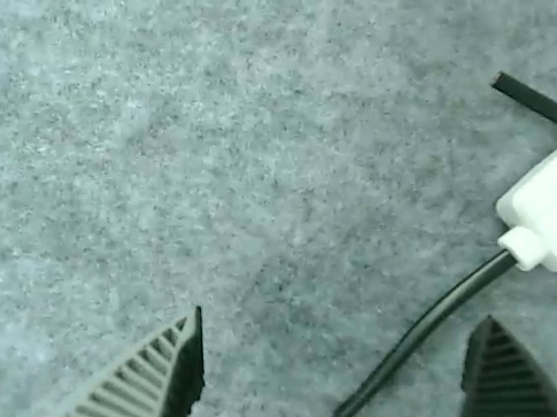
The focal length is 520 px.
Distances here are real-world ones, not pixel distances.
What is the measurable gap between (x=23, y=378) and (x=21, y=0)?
0.436 feet

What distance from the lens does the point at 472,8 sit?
18.6 centimetres

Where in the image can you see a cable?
(396, 362)

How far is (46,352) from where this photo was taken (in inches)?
7.13

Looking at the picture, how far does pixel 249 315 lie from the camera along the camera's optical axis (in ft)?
0.605

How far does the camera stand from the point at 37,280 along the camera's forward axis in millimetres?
180

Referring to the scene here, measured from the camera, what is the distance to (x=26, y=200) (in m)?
0.179

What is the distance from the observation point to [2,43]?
0.587 ft

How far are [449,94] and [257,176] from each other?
0.072 meters

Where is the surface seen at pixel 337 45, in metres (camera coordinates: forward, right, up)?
(0.184, 0.020, 0.056)

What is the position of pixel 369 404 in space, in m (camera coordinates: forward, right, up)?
(0.186, 0.032, -0.070)

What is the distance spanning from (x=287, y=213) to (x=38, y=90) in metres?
0.097

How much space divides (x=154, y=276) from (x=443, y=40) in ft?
0.424

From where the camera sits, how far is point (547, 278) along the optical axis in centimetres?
18.7

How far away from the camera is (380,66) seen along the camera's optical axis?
0.185 metres
